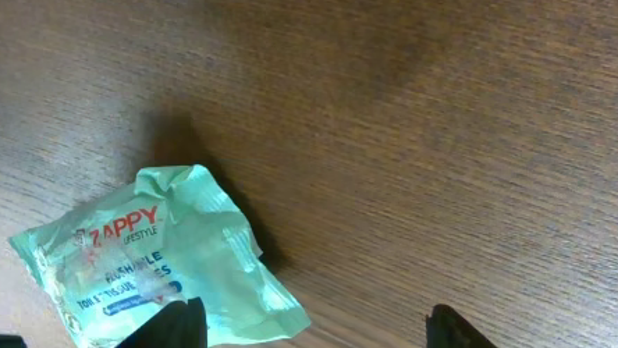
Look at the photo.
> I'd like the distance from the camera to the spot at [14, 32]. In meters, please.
Depth: 0.198 m.
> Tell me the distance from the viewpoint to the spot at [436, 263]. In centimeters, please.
That's 15.1 cm.
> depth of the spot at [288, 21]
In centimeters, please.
It's roughly 14.3 cm from the lens.
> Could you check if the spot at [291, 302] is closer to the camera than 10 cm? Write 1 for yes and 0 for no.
0
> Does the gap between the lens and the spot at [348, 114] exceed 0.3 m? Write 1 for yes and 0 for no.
0
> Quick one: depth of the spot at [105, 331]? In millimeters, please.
Maybe 187 mm.
